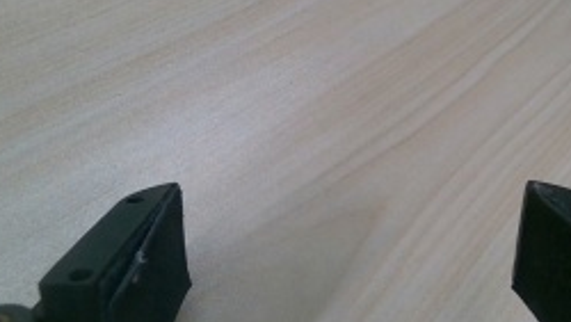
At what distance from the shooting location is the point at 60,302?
65 mm

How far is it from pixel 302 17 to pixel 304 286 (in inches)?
3.54

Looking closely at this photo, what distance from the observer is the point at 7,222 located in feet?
0.376

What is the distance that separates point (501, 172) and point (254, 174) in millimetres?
86

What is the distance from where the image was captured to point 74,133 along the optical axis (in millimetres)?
128

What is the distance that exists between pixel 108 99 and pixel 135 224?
0.067m

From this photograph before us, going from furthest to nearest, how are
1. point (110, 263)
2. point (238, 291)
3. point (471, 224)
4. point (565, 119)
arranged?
point (565, 119) → point (471, 224) → point (238, 291) → point (110, 263)

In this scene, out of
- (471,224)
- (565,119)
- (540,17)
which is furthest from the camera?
(540,17)

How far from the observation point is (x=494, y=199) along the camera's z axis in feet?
0.522

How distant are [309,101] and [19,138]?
0.262ft

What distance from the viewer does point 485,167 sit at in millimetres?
164

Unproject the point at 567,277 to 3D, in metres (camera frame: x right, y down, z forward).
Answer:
(0.046, 0.019, 0.078)

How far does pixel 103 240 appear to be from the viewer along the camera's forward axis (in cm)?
7.4

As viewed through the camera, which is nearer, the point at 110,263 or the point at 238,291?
the point at 110,263

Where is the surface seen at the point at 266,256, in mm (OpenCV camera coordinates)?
(-5, 25, 129)

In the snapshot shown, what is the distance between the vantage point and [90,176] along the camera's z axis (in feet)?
0.409

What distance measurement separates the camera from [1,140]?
0.122m

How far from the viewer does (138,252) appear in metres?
0.076

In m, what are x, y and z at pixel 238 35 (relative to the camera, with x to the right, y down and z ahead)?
(-0.014, -0.039, 0.157)

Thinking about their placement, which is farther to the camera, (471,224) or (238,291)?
(471,224)

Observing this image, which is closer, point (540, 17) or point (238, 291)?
point (238, 291)

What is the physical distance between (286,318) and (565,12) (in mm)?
185
